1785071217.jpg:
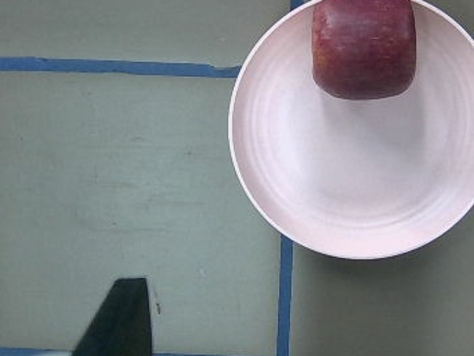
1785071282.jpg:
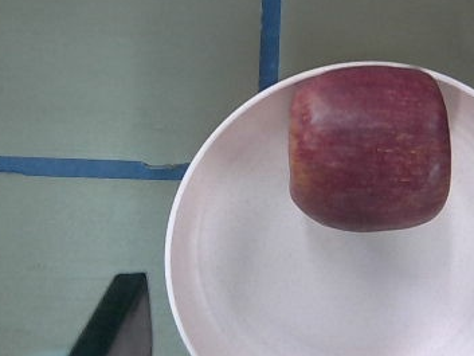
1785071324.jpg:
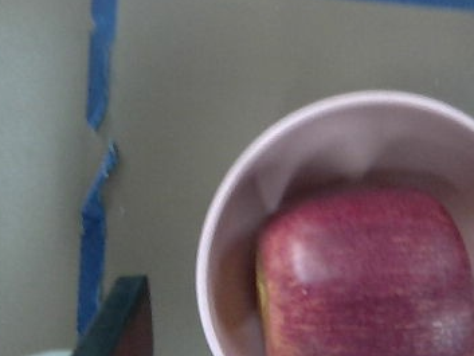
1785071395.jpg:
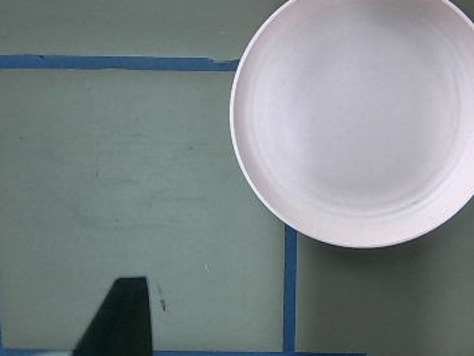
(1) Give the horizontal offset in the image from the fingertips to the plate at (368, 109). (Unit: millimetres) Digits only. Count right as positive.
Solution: +39
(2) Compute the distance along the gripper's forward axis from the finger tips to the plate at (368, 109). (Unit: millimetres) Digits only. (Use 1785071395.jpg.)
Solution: 318
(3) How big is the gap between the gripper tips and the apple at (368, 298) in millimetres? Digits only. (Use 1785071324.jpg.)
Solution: 52
